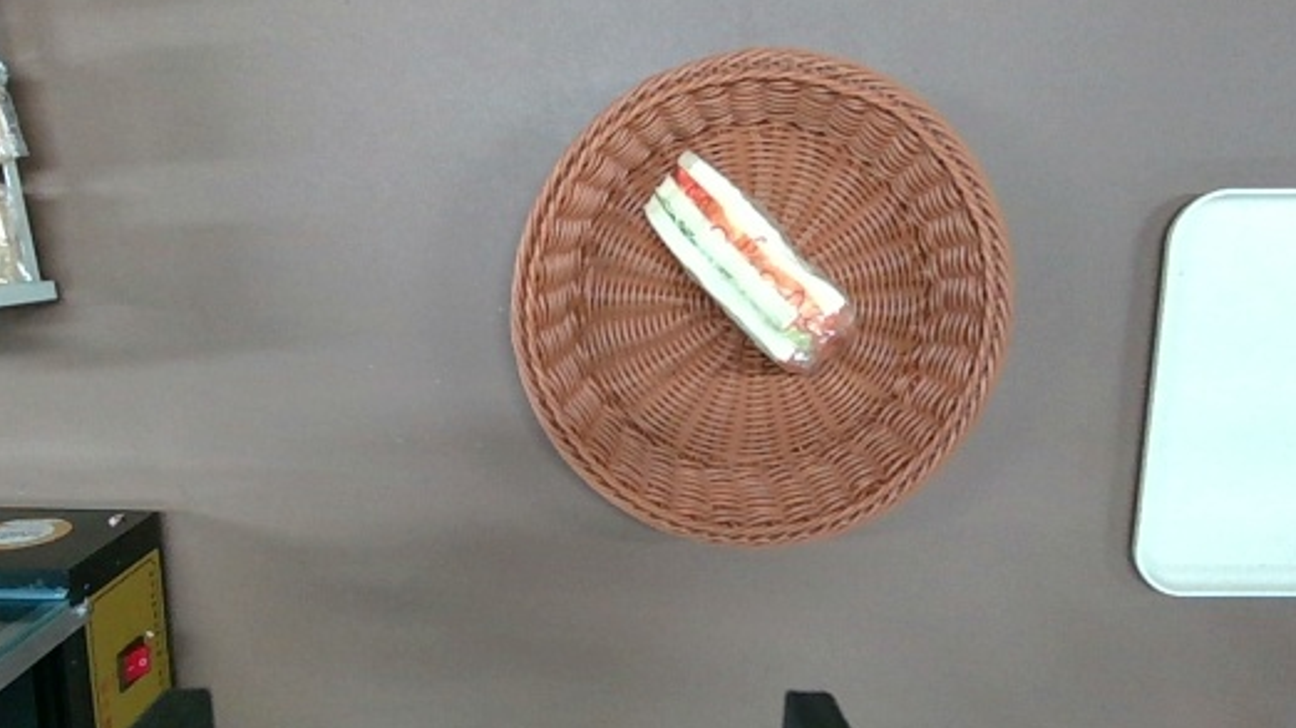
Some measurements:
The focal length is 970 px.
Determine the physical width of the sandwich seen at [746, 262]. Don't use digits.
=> Five centimetres.
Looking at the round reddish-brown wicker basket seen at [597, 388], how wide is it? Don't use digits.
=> Twenty-nine centimetres.
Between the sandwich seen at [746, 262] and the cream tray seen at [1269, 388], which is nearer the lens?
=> The sandwich.
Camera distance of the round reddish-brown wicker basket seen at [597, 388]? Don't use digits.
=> Sixty-two centimetres.
